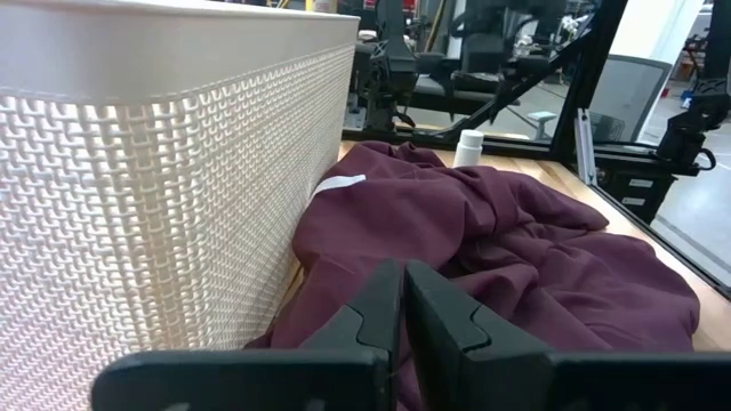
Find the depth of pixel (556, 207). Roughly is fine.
42 cm
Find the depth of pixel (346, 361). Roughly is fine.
3 cm
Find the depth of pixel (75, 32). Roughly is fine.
6 cm
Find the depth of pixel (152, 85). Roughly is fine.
7 cm
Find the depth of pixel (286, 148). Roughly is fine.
17 cm
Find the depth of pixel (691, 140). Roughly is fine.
72 cm
